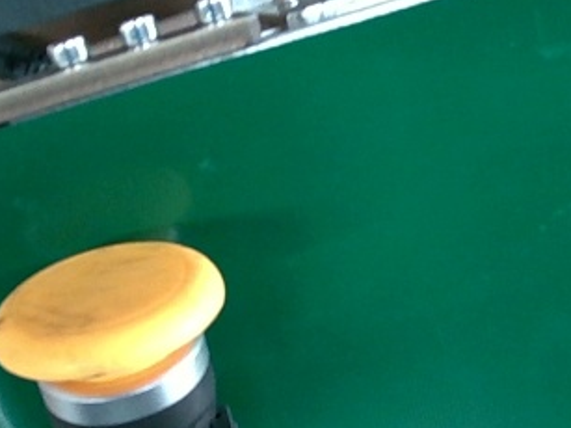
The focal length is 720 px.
In this image, the depth of the spot at <417, 153> is roughly 14.8 cm.
The image puts the yellow button at <116, 367> at a depth of 10.5 cm.
Comparing the spot at <570, 205> and the spot at <0, 28>, the more distant object is the spot at <570, 205>.
Between the spot at <385, 268> and the spot at <173, 317>, the greater distance from the camera belongs to the spot at <385, 268>.
The spot at <397, 8> lies at roughly 13.8 cm from the camera.
The z-distance from the camera to the spot at <6, 281> is 13.9 cm.
The actual distance between the spot at <173, 317> and the yellow button at <116, 367> is close to 1.2 cm.
Taking depth into account, the spot at <417, 153> and the spot at <570, 205> are 3.7 cm apart.
